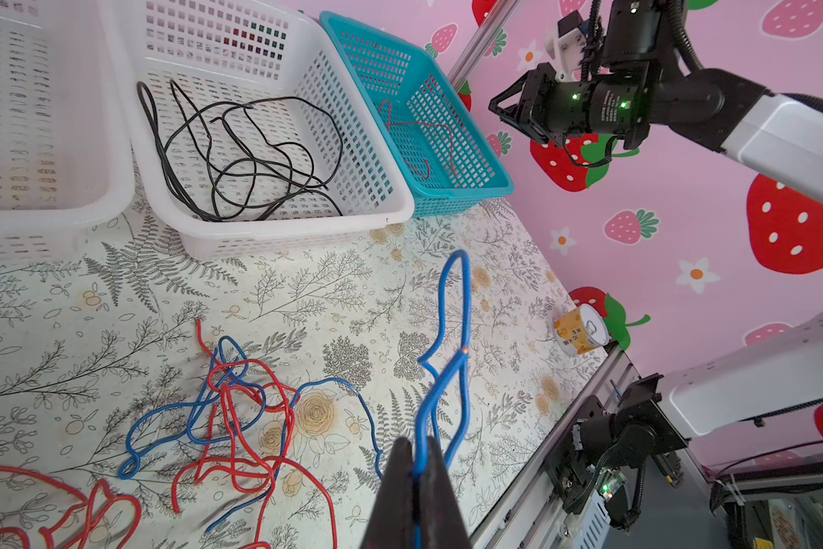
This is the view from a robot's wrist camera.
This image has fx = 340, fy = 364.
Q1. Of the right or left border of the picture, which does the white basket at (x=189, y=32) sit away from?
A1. right

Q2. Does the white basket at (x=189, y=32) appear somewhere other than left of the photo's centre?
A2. no

